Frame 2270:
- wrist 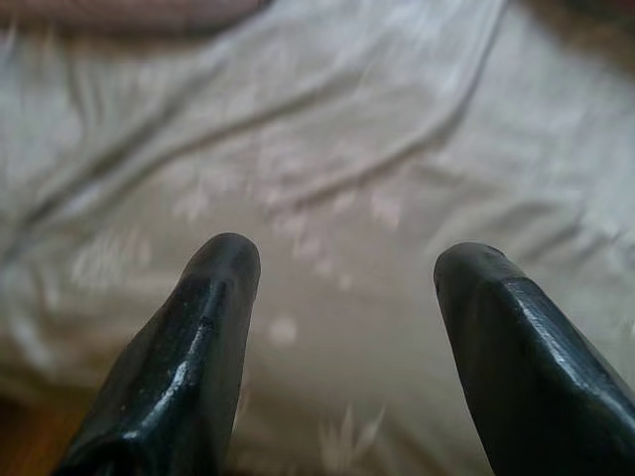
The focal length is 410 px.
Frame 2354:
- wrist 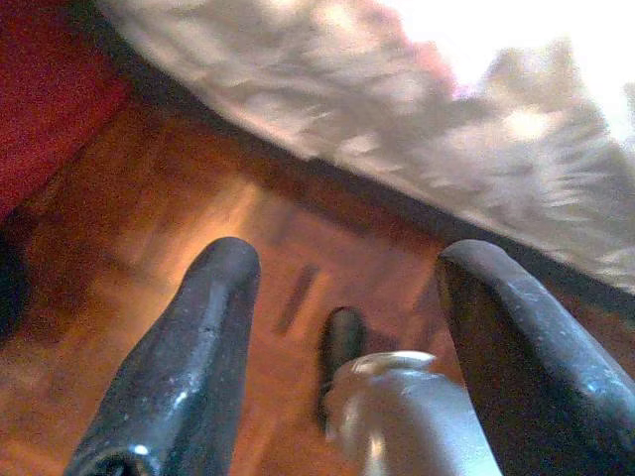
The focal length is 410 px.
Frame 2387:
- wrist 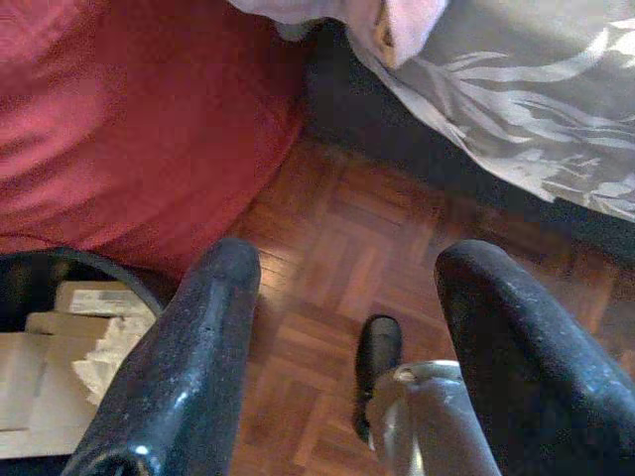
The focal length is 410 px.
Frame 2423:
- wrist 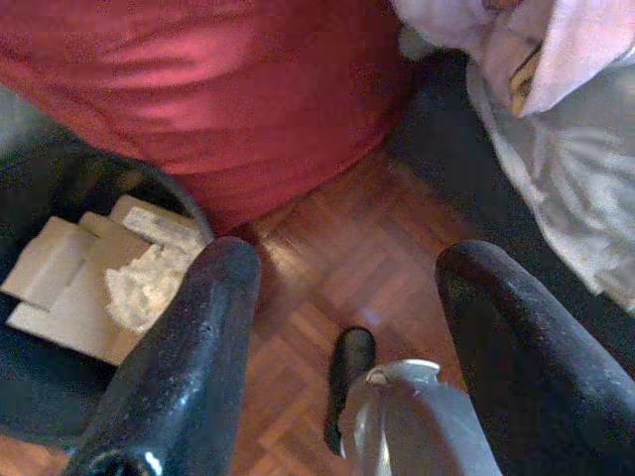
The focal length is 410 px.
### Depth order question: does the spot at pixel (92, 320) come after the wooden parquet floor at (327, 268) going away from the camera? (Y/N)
N

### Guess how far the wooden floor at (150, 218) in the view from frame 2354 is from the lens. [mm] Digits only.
670

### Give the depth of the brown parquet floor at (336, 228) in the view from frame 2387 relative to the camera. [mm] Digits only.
670

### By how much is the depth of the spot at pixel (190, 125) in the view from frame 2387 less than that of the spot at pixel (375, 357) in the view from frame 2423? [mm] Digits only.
283

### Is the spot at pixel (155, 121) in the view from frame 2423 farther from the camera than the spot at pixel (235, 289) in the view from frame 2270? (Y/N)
Y

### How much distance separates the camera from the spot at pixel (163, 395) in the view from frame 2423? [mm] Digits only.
55

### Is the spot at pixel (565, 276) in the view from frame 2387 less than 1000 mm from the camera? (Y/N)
Y

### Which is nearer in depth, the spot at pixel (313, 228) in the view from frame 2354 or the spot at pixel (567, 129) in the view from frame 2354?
spot at pixel (567, 129) in the view from frame 2354

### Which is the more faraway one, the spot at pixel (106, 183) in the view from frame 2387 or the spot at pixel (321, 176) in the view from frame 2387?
spot at pixel (321, 176) in the view from frame 2387

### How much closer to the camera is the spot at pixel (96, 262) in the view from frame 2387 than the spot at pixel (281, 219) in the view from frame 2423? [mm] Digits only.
289

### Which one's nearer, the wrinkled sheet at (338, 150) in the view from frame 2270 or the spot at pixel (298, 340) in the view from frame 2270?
spot at pixel (298, 340) in the view from frame 2270

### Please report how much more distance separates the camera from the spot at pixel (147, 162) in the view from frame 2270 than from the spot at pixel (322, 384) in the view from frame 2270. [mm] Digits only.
51

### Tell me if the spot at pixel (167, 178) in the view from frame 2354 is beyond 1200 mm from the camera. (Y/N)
N

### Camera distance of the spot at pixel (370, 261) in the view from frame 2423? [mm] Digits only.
671

